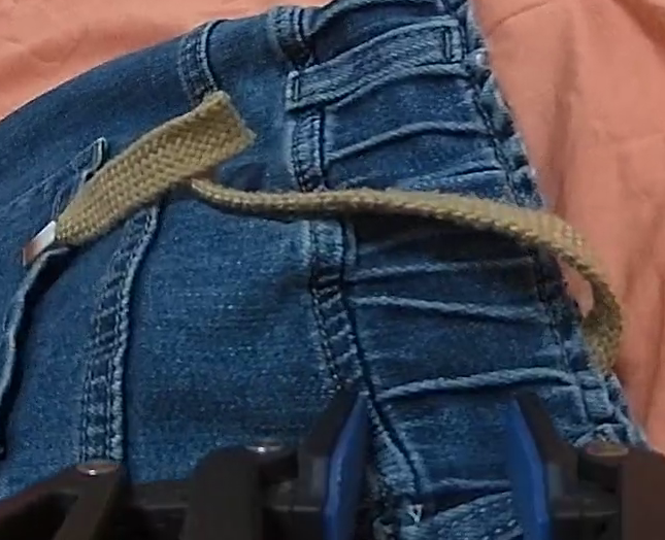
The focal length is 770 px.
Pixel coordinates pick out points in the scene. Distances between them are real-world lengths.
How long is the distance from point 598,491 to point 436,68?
0.111 m

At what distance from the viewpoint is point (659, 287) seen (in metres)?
0.159

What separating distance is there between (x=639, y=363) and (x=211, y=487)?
3.91 inches

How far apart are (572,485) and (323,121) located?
0.110m

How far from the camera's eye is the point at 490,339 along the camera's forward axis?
132 mm

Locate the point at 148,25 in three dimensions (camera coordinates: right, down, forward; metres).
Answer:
(-0.100, -0.127, 0.386)

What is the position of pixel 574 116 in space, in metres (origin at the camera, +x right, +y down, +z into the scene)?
(0.068, -0.043, 0.208)

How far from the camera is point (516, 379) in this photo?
126mm

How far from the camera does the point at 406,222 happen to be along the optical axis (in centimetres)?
14.7

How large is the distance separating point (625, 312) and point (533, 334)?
4.1cm

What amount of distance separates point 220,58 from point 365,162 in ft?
0.248

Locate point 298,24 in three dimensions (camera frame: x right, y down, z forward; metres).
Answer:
(-0.010, -0.066, 0.202)

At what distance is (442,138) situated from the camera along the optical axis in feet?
0.517

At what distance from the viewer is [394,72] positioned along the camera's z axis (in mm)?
174

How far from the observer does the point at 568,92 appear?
21.7cm

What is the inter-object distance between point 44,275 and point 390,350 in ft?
0.337

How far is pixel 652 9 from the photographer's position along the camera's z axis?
0.219 m

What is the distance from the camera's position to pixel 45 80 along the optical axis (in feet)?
1.371
